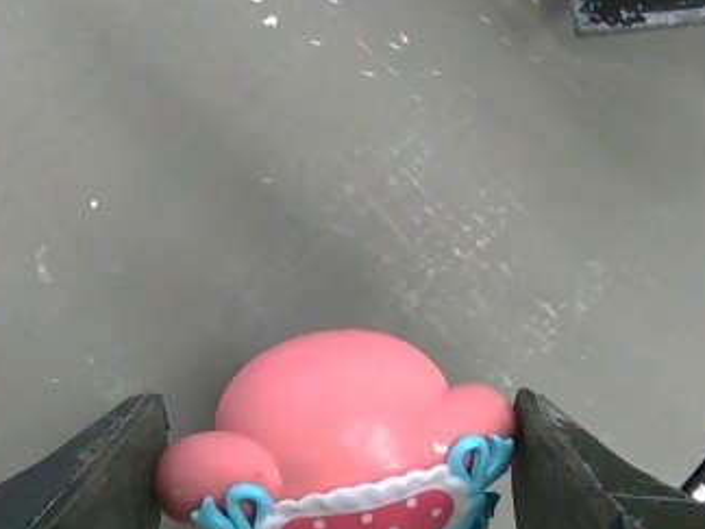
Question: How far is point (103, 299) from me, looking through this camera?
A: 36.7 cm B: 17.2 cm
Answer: B

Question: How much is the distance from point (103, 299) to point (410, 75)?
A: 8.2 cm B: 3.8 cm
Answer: A

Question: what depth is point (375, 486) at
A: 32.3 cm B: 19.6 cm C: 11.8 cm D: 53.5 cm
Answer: C

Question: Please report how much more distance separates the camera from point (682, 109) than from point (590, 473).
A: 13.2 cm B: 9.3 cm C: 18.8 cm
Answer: B

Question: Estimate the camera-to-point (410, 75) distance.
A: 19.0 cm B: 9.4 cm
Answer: A

